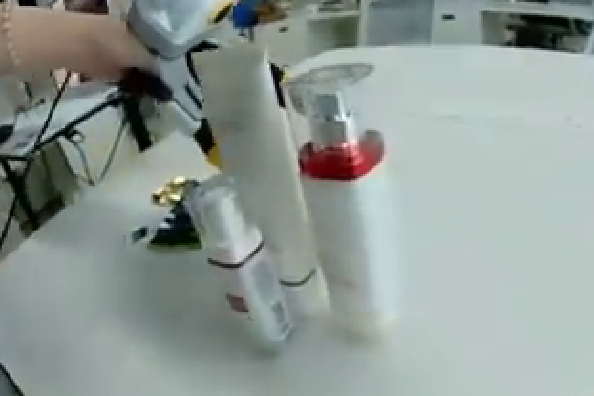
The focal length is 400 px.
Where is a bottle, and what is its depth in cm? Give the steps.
Location: (235, 247)
Edge pixels: (216, 275), (268, 251)
Size in pixels = sqrt((268 - 216)**2 + (275 - 251)**2) = 57 px
True size ~ 3.2 cm
Distance = focal length * true size / size in pixels = 400 * 3.2 / 57 = 22.5 cm
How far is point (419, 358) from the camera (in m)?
0.239
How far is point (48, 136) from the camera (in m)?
0.526
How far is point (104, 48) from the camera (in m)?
0.268
